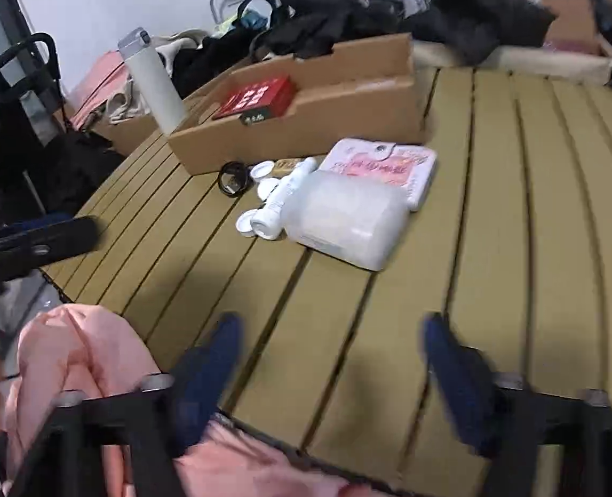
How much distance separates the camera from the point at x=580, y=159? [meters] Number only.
0.228

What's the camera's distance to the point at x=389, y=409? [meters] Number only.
0.170

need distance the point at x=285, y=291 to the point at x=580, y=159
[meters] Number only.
0.306

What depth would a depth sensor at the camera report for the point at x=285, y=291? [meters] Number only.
0.248

